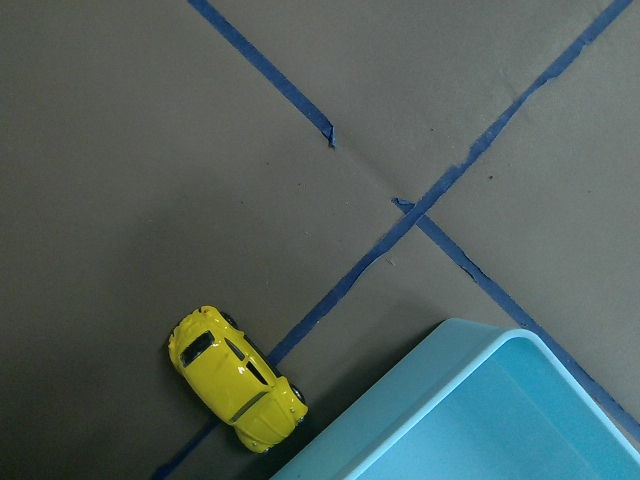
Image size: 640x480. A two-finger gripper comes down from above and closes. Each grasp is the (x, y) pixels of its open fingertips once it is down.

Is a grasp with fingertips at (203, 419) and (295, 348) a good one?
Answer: Yes

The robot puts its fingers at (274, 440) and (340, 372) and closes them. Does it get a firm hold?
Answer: No

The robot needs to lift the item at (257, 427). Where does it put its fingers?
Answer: [[197, 413], [269, 324]]

